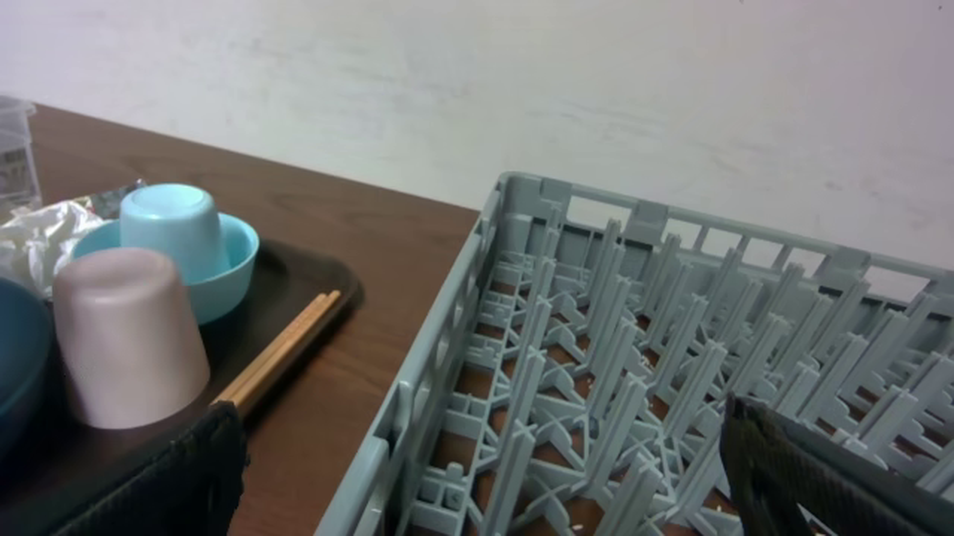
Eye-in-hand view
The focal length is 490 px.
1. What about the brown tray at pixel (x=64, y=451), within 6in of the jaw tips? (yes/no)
no
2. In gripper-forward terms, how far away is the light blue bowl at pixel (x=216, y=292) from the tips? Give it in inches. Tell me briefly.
8.9in.
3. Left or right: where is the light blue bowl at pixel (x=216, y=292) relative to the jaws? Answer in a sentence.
For the light blue bowl at pixel (x=216, y=292), it's left.
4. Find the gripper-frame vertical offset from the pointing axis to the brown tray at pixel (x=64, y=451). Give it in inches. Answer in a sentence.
The gripper's vertical error to the brown tray at pixel (x=64, y=451), expressed in its own frame, is 4.9in down.
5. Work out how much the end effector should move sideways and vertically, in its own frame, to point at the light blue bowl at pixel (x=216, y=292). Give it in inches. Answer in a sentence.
The in-plane displacement from the gripper axis to the light blue bowl at pixel (x=216, y=292) amounts to 7.1in left and 3.4in down.
